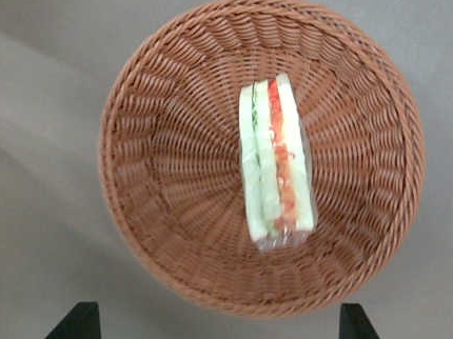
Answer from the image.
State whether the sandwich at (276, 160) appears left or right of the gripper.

right

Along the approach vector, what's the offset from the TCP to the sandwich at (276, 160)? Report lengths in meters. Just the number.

0.163

